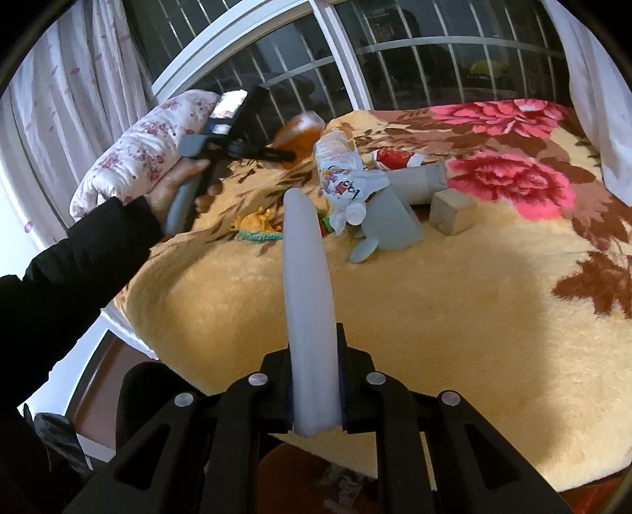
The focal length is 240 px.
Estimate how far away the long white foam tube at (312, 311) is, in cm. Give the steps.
Physical span ≈ 2.0 cm
Edge pixels: (285, 314), (334, 310)
Apparent span = √((334 - 285)² + (314 - 310)²) = 49 px
Distance = focal length × physical span / apparent span = 240 × 2.0 / 49 = 9.8 cm
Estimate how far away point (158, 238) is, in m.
0.264
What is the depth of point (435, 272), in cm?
18.0
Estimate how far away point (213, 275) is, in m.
0.278
